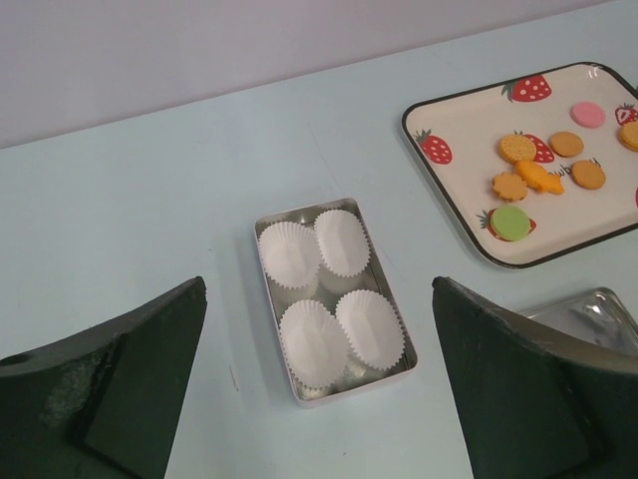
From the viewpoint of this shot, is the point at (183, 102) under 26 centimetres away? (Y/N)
N.
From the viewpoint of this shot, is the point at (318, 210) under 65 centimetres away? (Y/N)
Y.
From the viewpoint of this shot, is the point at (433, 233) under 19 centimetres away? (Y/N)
N.
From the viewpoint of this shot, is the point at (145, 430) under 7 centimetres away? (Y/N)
N.
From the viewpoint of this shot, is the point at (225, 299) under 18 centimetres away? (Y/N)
N.
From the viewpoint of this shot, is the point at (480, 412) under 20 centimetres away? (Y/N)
Y.
